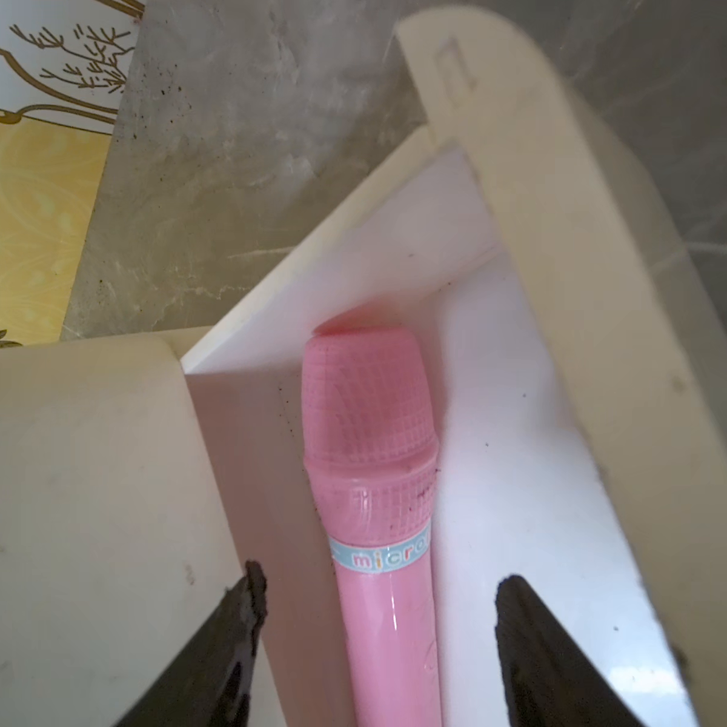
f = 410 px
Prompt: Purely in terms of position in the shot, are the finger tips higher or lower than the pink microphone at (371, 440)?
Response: lower

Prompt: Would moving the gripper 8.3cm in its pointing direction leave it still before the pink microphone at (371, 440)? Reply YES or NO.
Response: NO

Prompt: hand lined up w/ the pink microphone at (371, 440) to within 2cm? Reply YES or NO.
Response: YES

